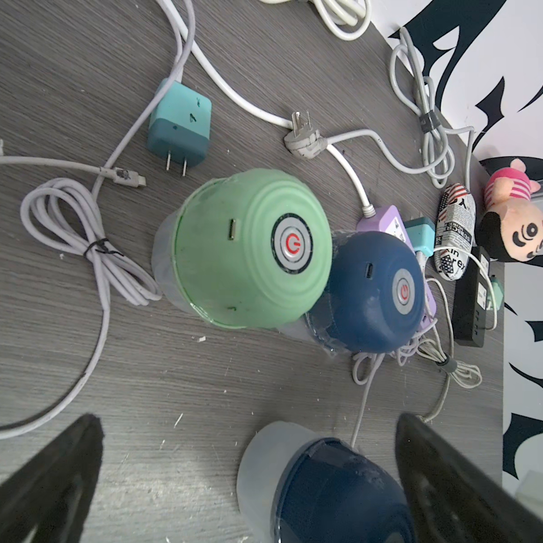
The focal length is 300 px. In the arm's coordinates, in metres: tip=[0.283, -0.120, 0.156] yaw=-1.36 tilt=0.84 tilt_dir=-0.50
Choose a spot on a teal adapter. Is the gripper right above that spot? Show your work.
Teal adapter: pixel (180, 121)
Where the gripper would land: (122, 364)
Error right in the picture: about 0.025 m
Error up in the picture: about 0.159 m
Picture right, in the arm's axes = (cos(yaw), sin(yaw)) = (cos(-1.36), sin(-1.36)) = (0.209, -0.978)
Picture up, in the arm's axes = (-sin(yaw), cos(yaw)) = (0.978, 0.209)
Move = error right * picture right + error up * picture up = 0.025 * (0.209, -0.978) + 0.159 * (0.978, 0.209) = (0.161, 0.009) m
Target = tip + move = (0.283, -0.120) + (0.161, 0.009) = (0.444, -0.111) m
Distance to move = sqrt(0.161^2 + 0.009^2) = 0.161 m
Lined up (within 0.02 m)? 0.161 >= 0.02, so no
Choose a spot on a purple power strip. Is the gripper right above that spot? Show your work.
Purple power strip: pixel (385, 217)
Where the gripper would land: (122, 364)
Error right in the picture: about 0.278 m
Error up in the picture: about 0.131 m
Picture right, in the arm's axes = (cos(yaw), sin(yaw)) = (cos(-1.36), sin(-1.36)) = (0.209, -0.978)
Picture up, in the arm's axes = (-sin(yaw), cos(yaw)) = (0.978, 0.209)
Move = error right * picture right + error up * picture up = 0.278 * (0.209, -0.978) + 0.131 * (0.978, 0.209) = (0.186, -0.245) m
Target = tip + move = (0.283, -0.120) + (0.186, -0.245) = (0.469, -0.365) m
Distance to move = sqrt(0.186^2 + (-0.245)^2) = 0.308 m
Lined up (within 0.02 m)? 0.308 >= 0.02, so no
